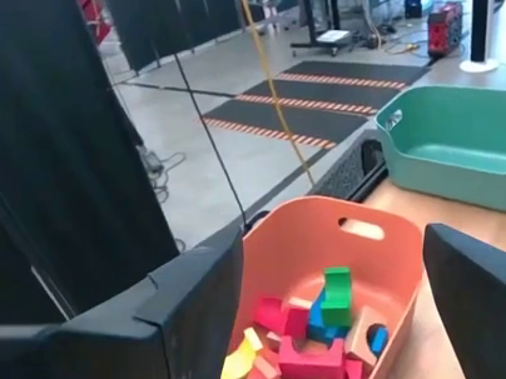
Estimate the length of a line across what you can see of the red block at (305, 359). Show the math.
Real size ≈ 5.9 cm
Edges: (279, 358), (343, 361)
Apparent size = √((343 - 279)² + (361 - 358)²) = 64 px
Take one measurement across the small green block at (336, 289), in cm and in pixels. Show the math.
Real size ≈ 6.5 cm
Edges: (336, 267), (336, 325)
Apparent size = 325 - 267 = 58 px
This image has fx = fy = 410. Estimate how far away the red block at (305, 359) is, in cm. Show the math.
Distance = focal length · real size / apparent size = 410 · 5.9 / 64 = 37.8 cm
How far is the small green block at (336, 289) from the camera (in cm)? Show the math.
Distance = focal length · real size / apparent size = 410 · 6.5 / 58 = 45.9 cm
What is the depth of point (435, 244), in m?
0.099
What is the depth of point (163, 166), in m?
2.961
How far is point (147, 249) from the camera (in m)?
1.633
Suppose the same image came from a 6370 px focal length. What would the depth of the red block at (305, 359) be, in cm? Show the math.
Distance = focal length · real size / apparent size = 6370 · 5.9 / 64 = 587.2 cm
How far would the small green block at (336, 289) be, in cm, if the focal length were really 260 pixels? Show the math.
Distance = focal length · real size / apparent size = 260 · 6.5 / 58 = 29.1 cm
